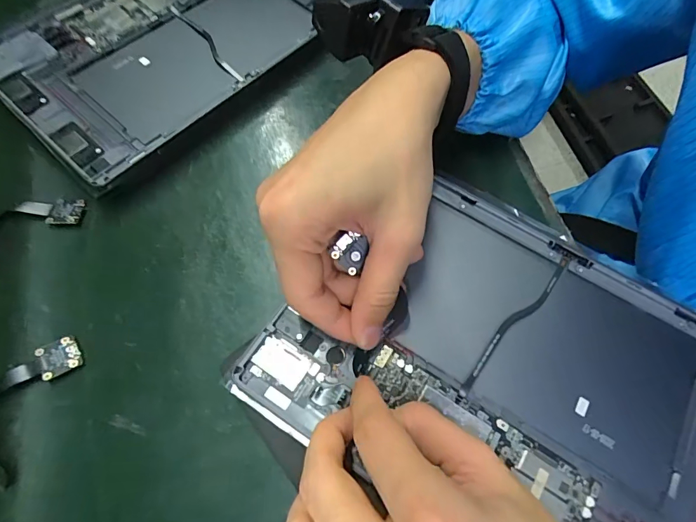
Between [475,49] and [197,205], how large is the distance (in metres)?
0.21

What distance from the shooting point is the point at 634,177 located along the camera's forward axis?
1.227ft

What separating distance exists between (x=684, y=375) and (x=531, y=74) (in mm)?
199

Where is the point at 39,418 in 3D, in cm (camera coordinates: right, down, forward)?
(-16.3, 8.3, 24.5)

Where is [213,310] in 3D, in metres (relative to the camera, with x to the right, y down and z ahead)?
(-0.082, 0.029, 0.266)

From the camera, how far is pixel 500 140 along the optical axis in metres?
0.31

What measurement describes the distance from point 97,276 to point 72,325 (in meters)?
0.03

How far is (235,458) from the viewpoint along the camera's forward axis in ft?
0.78

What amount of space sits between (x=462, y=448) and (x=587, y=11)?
28.4 centimetres

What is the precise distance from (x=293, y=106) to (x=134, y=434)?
237mm

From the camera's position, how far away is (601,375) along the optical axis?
0.720 ft

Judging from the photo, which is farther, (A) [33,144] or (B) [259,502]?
(A) [33,144]

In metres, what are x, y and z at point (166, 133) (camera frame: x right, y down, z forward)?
(-0.126, -0.091, 0.295)

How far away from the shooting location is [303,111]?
1.040ft

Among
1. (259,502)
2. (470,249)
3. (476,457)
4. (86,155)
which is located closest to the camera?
(476,457)

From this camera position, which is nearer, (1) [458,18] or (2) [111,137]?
(1) [458,18]

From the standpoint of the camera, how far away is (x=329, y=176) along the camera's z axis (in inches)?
6.96

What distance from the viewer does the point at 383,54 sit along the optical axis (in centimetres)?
23.2

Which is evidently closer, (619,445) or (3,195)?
(619,445)

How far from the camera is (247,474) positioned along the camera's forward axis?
0.768 feet

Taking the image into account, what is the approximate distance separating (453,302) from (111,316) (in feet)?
0.69

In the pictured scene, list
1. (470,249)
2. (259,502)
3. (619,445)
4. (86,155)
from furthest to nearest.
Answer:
(86,155) → (470,249) → (259,502) → (619,445)

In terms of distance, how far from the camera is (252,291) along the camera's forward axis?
0.27 metres
